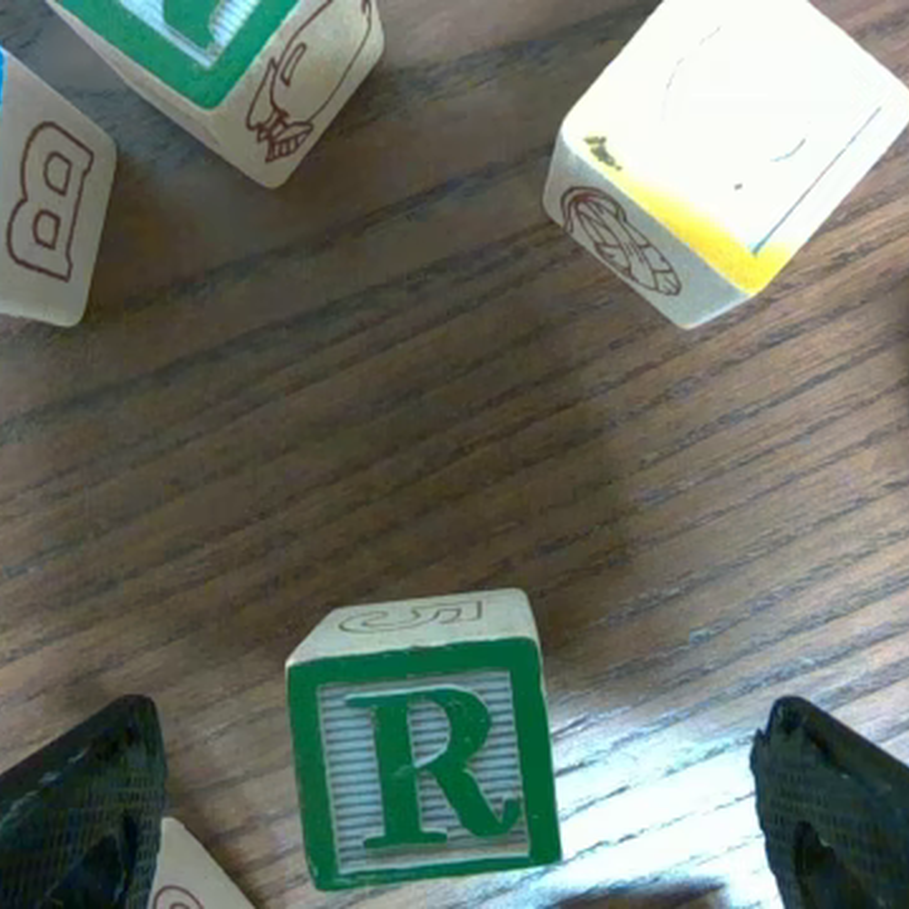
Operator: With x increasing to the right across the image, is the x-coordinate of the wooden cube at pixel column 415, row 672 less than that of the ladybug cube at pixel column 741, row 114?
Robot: yes
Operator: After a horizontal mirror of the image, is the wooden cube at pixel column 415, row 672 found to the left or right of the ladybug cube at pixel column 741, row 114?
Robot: right
